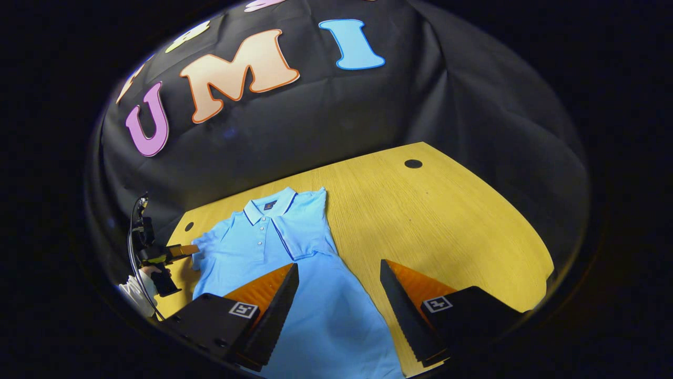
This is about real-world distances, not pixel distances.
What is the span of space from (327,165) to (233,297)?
0.52m

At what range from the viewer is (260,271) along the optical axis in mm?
267

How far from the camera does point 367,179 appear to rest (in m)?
0.45

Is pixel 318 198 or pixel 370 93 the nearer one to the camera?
pixel 318 198

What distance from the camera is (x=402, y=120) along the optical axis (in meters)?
0.53

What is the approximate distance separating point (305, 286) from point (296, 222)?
167mm

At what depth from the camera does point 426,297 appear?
7.5 centimetres

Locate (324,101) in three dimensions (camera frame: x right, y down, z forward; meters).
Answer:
(-0.038, -0.314, 0.437)

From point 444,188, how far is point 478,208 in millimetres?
104

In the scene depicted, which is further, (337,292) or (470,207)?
(470,207)

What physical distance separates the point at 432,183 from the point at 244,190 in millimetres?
599

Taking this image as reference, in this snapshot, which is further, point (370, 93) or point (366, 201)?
point (370, 93)

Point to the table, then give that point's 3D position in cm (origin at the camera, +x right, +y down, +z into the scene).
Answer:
(447, 221), at (21.3, 6.0, 27.2)

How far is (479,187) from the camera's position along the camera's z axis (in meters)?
0.31

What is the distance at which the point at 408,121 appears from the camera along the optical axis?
1.779 ft

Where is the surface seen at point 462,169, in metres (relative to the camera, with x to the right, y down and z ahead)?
(0.356, -0.078, 0.376)

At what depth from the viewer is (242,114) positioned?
15.27 inches

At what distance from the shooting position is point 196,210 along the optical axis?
50.9 cm
